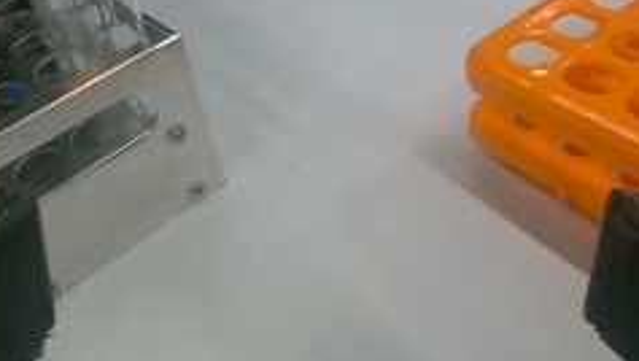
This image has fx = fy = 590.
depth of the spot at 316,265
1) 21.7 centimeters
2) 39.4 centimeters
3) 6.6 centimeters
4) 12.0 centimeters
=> 1)
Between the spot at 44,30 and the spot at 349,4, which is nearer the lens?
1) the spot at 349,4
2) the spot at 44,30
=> 2)
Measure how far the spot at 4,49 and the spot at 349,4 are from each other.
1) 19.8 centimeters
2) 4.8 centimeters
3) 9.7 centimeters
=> 1)
